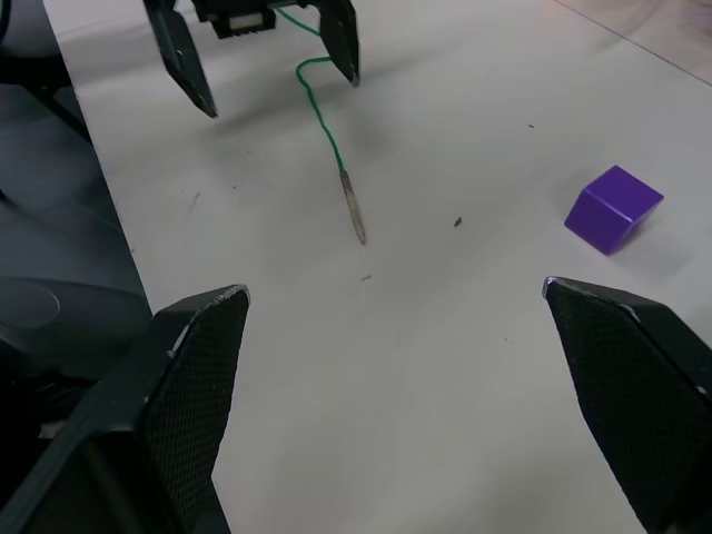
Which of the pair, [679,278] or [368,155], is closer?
[679,278]

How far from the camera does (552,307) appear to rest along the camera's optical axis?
10.3 cm

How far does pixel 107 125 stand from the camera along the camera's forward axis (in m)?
0.313

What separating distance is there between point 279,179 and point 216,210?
0.045 m

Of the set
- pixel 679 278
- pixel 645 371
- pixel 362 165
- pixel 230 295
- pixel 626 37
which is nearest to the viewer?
pixel 645 371

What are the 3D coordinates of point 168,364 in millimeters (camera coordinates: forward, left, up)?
(61, 26, -14)

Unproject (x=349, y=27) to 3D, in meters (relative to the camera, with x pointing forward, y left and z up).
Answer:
(0.239, 0.003, 0.130)

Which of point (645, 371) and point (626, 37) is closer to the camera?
point (645, 371)

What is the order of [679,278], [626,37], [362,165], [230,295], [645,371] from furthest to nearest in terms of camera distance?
[626,37]
[362,165]
[679,278]
[230,295]
[645,371]

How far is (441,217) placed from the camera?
26.2 centimetres

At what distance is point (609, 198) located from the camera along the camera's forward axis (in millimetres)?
224

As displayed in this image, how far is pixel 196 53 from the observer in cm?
21.7

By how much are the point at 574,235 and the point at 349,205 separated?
0.133m

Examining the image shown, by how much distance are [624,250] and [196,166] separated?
268 millimetres

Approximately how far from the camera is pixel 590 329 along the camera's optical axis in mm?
85

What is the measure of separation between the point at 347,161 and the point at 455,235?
0.284 ft

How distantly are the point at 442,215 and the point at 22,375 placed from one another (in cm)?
36.9

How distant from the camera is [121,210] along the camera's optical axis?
10.64 inches

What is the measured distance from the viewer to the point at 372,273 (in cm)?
24.2

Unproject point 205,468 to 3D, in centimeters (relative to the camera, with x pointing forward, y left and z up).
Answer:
(7.6, 2.6, -3.6)

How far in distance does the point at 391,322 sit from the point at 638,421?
155 millimetres

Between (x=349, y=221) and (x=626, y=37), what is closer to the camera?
(x=349, y=221)

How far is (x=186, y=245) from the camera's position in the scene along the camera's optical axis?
0.256 m
